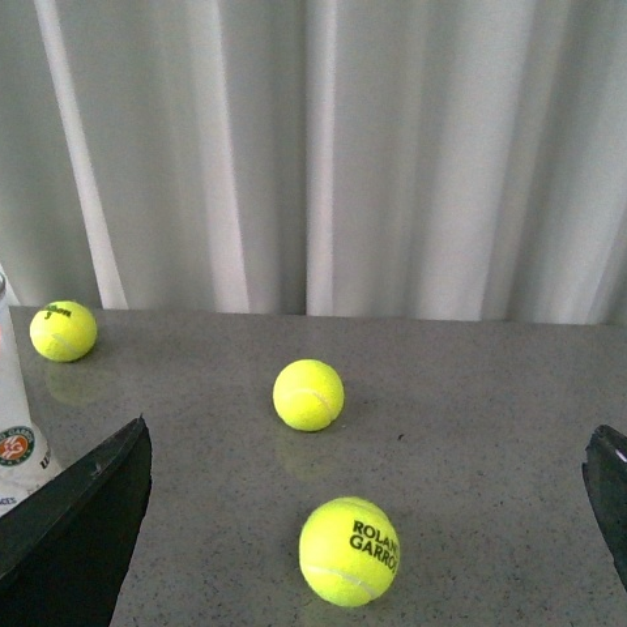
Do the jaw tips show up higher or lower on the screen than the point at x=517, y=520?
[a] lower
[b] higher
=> b
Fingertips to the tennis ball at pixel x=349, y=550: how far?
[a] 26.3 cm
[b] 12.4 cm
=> a
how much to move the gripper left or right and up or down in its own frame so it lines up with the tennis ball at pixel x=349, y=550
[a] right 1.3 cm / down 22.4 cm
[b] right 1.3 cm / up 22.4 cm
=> a
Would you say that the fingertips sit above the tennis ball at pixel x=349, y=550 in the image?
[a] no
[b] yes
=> b
